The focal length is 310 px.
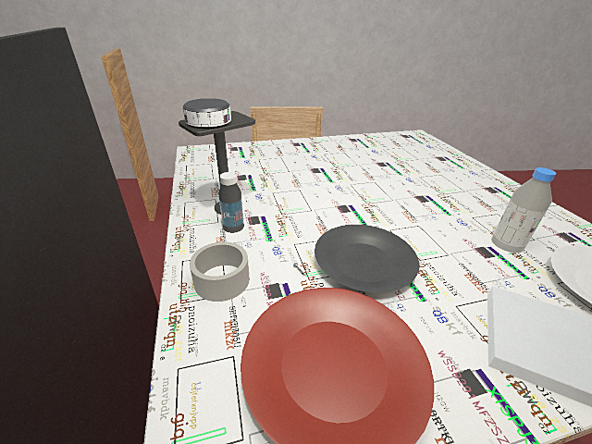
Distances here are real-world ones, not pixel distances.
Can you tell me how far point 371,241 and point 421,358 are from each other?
258 millimetres

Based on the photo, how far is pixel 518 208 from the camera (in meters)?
0.572

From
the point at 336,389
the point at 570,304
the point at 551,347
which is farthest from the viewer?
the point at 570,304

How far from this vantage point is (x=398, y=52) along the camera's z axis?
2.450 meters

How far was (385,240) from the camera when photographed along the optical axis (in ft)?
2.014

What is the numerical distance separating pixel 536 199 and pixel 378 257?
292 mm

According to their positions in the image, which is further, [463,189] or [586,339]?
[463,189]

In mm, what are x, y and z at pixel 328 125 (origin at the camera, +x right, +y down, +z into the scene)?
(289, -851, 2729)

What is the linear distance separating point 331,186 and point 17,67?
0.680 metres

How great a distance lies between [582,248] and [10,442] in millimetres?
996

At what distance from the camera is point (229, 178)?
0.580m

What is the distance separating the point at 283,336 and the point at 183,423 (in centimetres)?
15.4

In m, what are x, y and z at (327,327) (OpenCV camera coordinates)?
(0.047, 0.155, 0.453)

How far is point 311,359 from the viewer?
0.411 m

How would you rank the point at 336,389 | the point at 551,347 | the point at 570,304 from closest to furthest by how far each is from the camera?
the point at 336,389 < the point at 551,347 < the point at 570,304

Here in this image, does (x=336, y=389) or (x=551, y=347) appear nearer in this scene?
(x=336, y=389)

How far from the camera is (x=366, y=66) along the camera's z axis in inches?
97.85

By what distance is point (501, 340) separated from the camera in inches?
16.57

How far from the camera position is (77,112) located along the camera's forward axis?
2.617ft

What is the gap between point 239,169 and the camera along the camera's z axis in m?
0.889

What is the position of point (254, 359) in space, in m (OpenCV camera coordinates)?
(-0.052, 0.175, 0.396)

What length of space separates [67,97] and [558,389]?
3.552 ft
